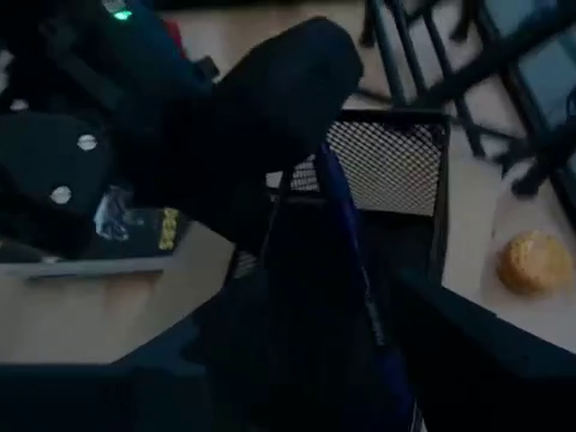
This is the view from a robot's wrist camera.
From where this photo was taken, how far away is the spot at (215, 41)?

59 centimetres

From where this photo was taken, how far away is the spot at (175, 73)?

16 centimetres

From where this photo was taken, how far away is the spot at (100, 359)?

38 centimetres

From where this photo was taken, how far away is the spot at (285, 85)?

12 centimetres

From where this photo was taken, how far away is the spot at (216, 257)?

43 centimetres

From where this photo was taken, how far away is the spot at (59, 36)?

14 centimetres

